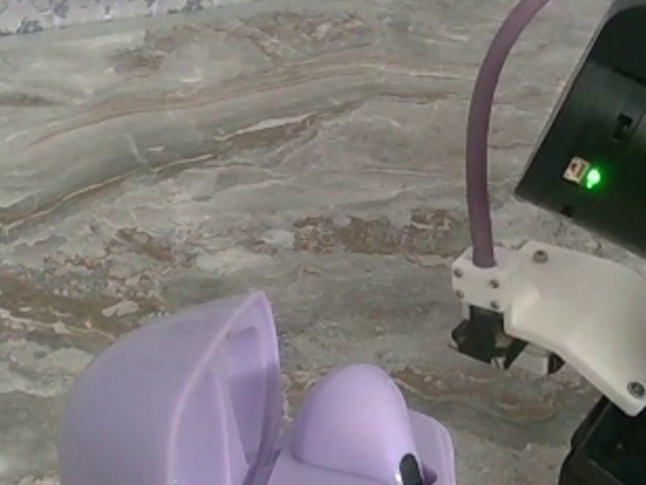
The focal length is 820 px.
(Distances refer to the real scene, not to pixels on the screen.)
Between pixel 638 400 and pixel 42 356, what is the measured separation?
0.784 ft

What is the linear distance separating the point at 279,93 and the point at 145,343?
0.451m

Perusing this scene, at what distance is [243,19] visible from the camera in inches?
22.33

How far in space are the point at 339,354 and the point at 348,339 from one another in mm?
10

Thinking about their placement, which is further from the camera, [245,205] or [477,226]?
[245,205]

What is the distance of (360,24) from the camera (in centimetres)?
59.8

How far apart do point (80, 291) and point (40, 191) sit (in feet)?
0.226

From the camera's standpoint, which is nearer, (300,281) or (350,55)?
(300,281)

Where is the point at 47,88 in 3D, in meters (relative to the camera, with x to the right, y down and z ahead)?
(-0.157, -0.087, 0.472)

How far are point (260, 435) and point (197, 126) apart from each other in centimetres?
40.4

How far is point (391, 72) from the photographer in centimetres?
56.3

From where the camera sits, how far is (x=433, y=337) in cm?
40.5

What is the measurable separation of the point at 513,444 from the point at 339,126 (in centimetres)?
22.7

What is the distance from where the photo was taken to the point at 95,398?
73 mm

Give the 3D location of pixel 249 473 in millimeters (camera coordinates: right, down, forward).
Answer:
(-8, 24, 84)

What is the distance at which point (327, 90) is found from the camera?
0.530 m

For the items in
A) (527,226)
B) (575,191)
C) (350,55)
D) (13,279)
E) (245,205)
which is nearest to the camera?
(575,191)

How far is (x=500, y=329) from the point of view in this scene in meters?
0.290

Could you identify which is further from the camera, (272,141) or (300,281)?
(272,141)

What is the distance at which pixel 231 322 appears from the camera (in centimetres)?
8.4

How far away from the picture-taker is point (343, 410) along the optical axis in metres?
0.085

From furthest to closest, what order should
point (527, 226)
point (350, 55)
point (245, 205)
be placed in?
point (350, 55) > point (527, 226) > point (245, 205)

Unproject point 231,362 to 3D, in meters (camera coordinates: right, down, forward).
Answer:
(-0.010, 0.013, 0.085)
